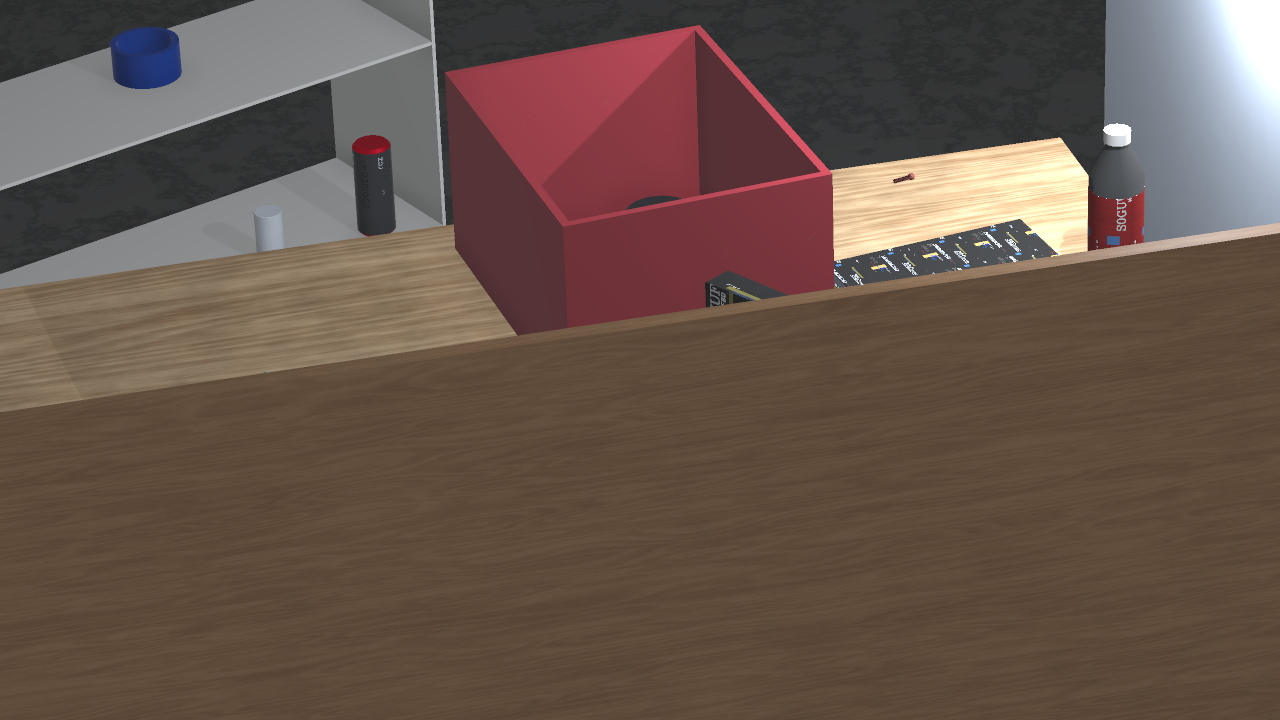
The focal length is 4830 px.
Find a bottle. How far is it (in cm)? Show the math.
Position in the image: (1115, 193)
Edge pixels: (1088, 187), (1144, 188)
Apparent size = sqrt((1144 - 1088)**2 + (188 - 187)**2) = 56 px
Physical size ~ 6.1 cm
Depth = focal length * physical size / apparent size = 4830 * 6.1 / 56 = 526.1 cm
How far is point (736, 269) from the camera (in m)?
5.094
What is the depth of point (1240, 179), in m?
5.193
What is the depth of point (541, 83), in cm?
536.5
